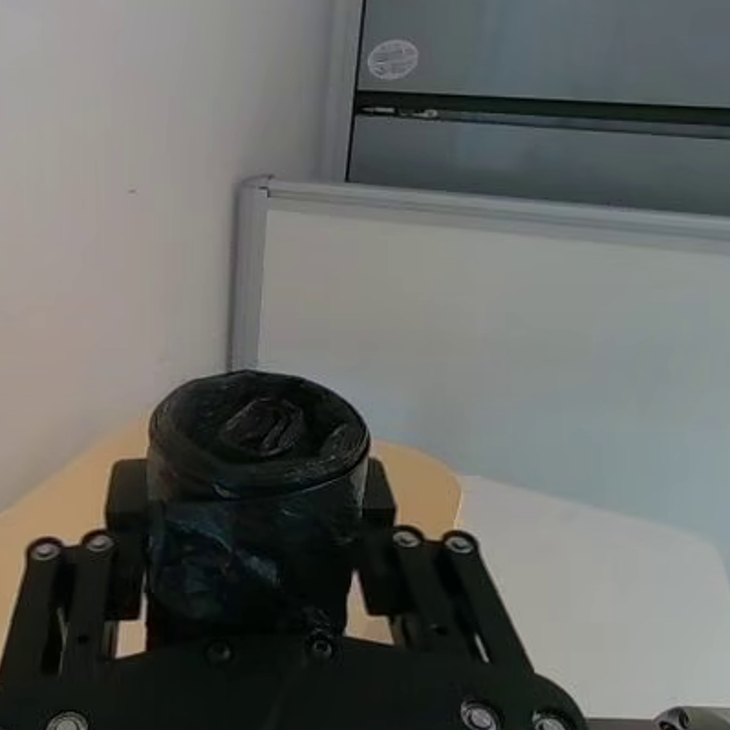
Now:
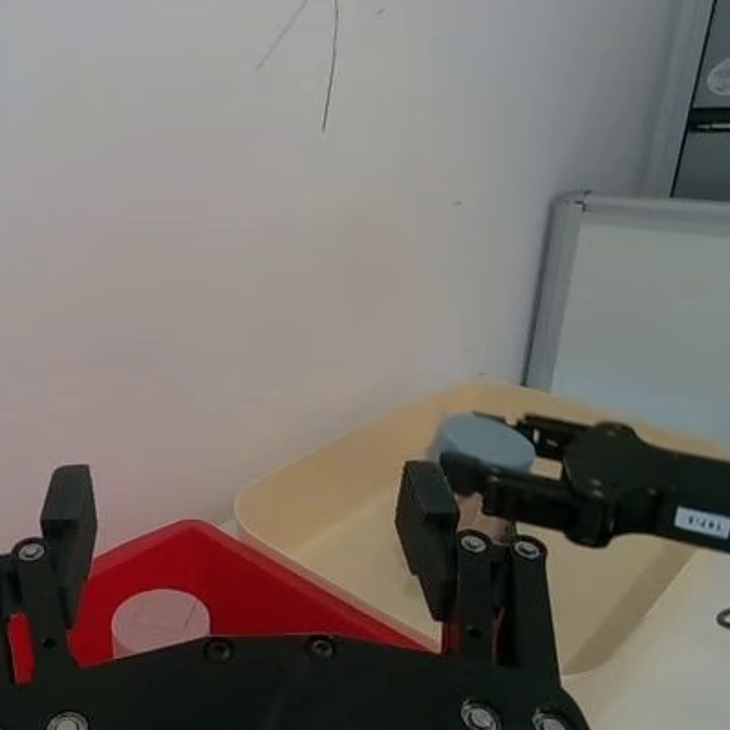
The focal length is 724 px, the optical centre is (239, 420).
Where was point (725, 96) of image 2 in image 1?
[384, 79]
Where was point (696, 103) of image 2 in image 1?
[359, 85]
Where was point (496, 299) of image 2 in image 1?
[186, 295]
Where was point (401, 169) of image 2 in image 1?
[49, 145]
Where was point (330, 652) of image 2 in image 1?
on the gripper
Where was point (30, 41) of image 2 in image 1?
out of view
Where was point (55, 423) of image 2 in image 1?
out of view
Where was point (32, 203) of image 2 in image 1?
out of view
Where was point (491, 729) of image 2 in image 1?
on the gripper
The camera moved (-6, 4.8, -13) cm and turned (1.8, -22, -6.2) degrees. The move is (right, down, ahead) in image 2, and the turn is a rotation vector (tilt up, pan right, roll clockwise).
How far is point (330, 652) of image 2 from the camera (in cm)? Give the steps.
Same point in image 1: it moves with the camera, so can't triangulate
Depth ~ 12.1 cm
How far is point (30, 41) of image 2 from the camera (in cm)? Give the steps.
Same point in image 1: out of view, so can't triangulate
Depth ~ 38.6 cm
